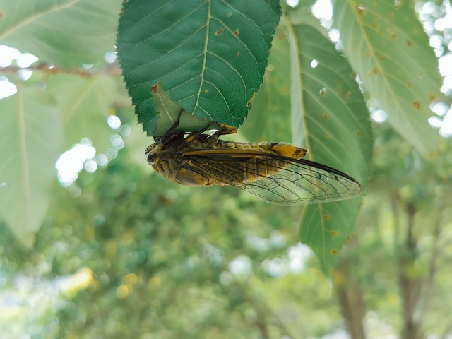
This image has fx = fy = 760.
what is distance of the point at [258, 65] to the camera
Measure in millimeters. Just the number.
192
In the actual world, the pale green leaf at [328, 129] is how far from the point at [210, 10] (millimeters)? Just the number.
82
How far apart are the point at [335, 73] and the point at [258, 65] in real space, point to point (millimeters)? Just the number.
68
Where along the depth axis is the pale green leaf at [328, 129], counting from the camera (millimeters)? Just the number.
255
